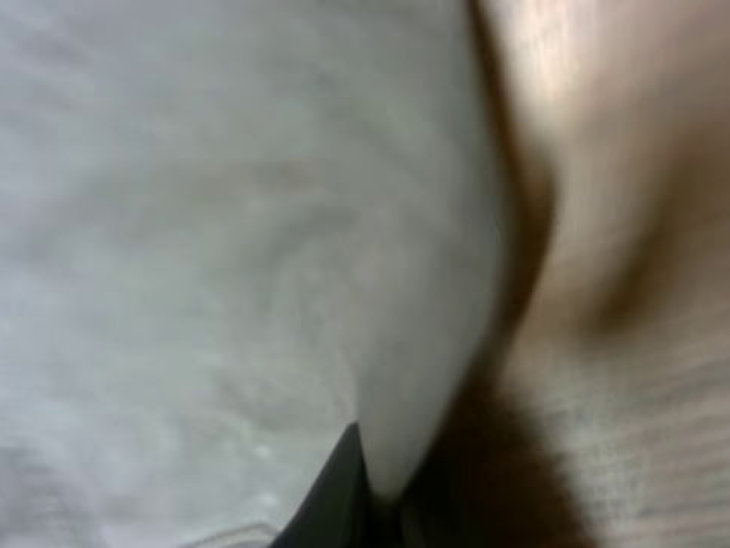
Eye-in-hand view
Compared with the point at (438, 312), is the point at (606, 28) farther from the camera? Return a boolean.
=> false
The point at (621, 113) is it farther from camera than the point at (422, 433)? Return a boolean.
=> false
The point at (203, 267) is how far from the point at (569, 379) (millimetres)? No need to be exact.
=> ~106 mm
Which one is closer up, the point at (569, 379) or the point at (203, 267)?
=> The point at (569, 379) is nearer the lens.
Range to the point at (546, 192) (millimetres)? No need to be exact.
=> It's 104 mm away.
how far the point at (606, 28) from the point at (422, 433)
Use millimetres. No need to be exact.
=> That's roughly 102 mm.
